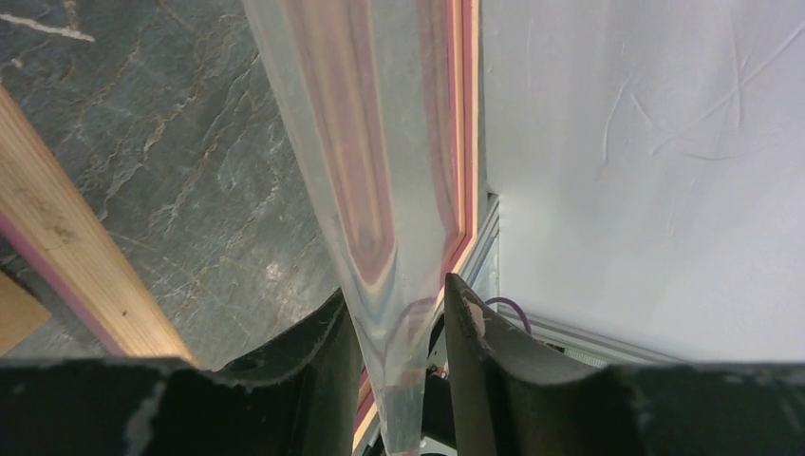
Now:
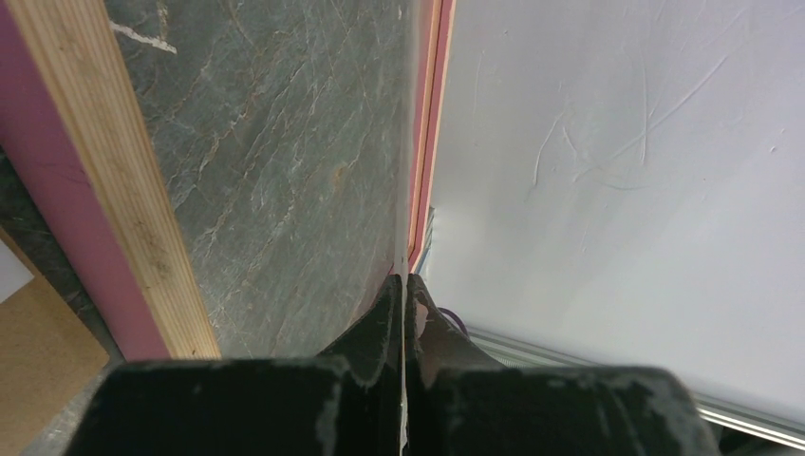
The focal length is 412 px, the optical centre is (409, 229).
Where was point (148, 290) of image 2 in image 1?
[49, 251]
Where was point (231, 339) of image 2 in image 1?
[213, 311]
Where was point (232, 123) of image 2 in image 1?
[178, 106]
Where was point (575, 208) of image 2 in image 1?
[656, 186]
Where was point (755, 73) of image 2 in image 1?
out of view
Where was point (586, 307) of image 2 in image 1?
[681, 300]
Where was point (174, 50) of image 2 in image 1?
[90, 39]
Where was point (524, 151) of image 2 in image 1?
[589, 125]
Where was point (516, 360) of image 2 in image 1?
[601, 358]
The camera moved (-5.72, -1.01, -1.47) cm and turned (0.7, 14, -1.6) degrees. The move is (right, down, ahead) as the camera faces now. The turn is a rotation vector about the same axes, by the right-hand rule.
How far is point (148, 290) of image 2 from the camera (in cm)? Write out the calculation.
Match in image 1: (49, 251)
Lens distortion: small
Corrected for the turn = (49, 251) rotated by (-0.7, -14, 1.6) degrees = (-184, 249)
Shift in x = -184 - 148 = -332 px
Pixels from centre = -184 - 409 = -593 px
Depth = (focal length * move right - pixels from centre * move ahead) / shift = (412 * (-5.72) - (-593) * (-1.47)) / (-332) = (-2356.64 - 871.71) / (-332) = -3228.35 / (-332) = 9.7 cm
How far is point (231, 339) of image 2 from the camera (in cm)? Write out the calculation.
Match in image 1: (213, 311)
Lens distortion: small
Corrected for the turn = (213, 311) rotated by (-0.7, -14, 1.6) degrees = (66, 323)
Shift in x = 66 - 231 = -165 px
Pixels from centre = 66 - 409 = -343 px
Depth = (focal length * move right - pixels from centre * move ahead) / shift = (412 * (-5.72) - (-343) * (-1.47)) / (-165) = (-2356.64 - 504.21) / (-165) = -2860.85 / (-165) = 17.3 cm
